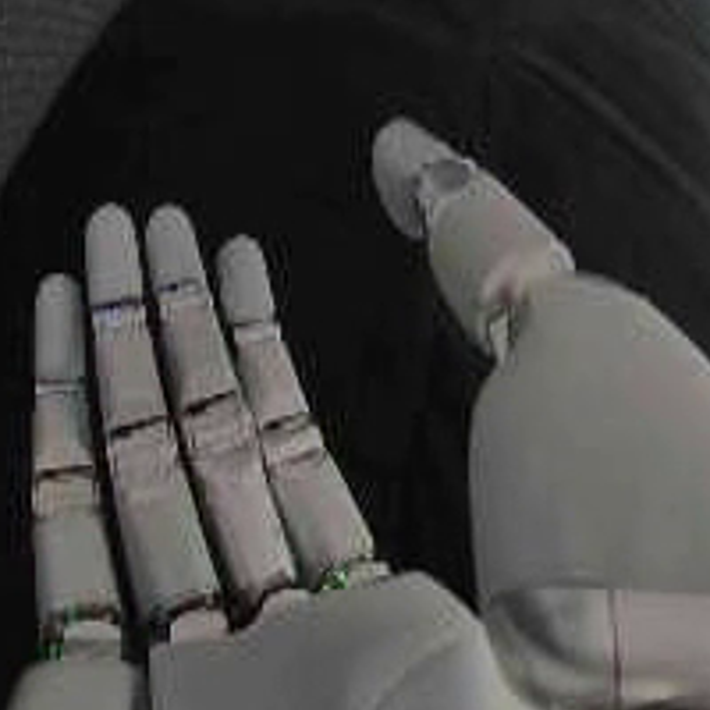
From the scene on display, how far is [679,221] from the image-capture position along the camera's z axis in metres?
0.95

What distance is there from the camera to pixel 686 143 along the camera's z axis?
3.324 ft

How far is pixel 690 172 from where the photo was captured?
3.292ft

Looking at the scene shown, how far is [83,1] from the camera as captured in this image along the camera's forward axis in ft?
0.73
